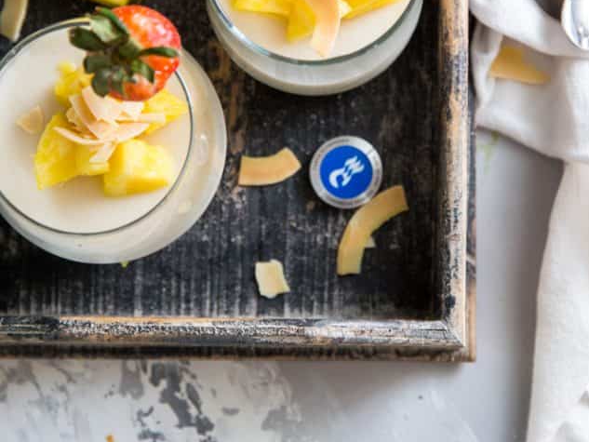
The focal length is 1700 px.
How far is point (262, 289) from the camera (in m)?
0.679
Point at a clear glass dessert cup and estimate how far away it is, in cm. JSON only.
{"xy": [279, 62], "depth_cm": 64.6}
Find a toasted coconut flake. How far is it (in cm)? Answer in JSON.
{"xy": [368, 227], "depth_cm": 68.3}
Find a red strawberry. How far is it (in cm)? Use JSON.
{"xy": [128, 51], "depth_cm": 59.3}
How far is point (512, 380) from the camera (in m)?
0.726
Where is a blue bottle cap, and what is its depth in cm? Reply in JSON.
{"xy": [346, 172], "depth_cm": 68.2}
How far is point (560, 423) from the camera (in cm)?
70.7
